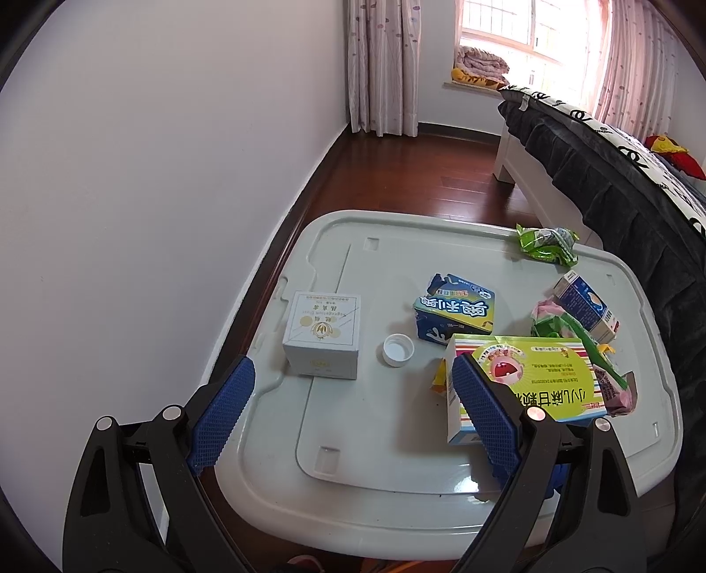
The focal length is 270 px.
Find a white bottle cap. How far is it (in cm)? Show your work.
Pixel: (398, 348)
Edges: (384, 340), (409, 359)
Size in the image = √((409 − 384)² + (359 − 340)²) = 31 px
Physical size ≈ 3.3 cm
Distance = focal length × physical size / size in the image = 270 × 3.3 / 31 = 28.7 cm
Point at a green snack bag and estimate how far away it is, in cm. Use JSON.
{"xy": [547, 243], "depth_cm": 34.0}
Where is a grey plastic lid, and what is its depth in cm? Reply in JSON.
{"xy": [397, 441], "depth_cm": 21.1}
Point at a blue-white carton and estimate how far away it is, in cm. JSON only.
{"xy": [587, 304], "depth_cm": 26.0}
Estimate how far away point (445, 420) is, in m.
0.221
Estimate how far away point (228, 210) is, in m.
0.567
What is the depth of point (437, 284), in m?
0.273
